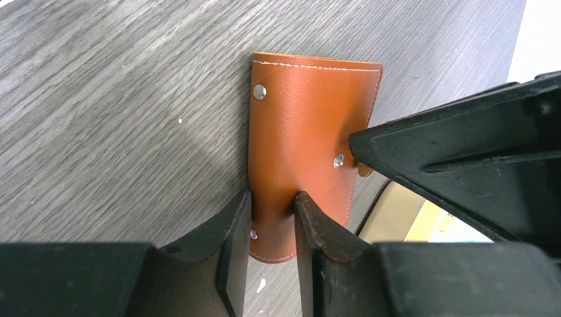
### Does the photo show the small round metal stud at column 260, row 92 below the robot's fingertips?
no

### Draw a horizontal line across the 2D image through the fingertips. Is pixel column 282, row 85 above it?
yes

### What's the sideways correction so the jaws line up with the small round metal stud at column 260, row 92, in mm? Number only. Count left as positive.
4

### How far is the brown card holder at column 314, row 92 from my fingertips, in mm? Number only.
58

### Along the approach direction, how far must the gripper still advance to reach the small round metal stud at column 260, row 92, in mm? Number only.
20

